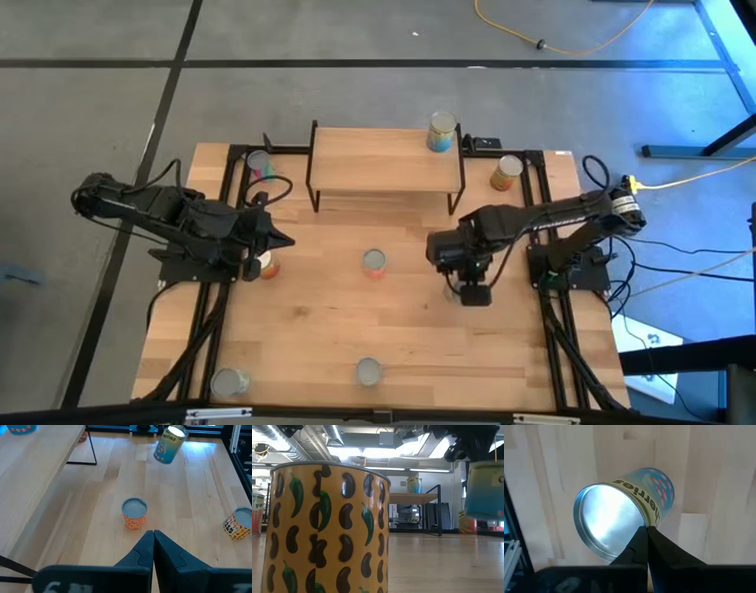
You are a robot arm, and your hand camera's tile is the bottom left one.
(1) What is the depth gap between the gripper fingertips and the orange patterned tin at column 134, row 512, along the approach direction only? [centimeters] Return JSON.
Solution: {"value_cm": 25.4}
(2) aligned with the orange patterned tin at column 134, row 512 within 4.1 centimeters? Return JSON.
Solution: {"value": false}
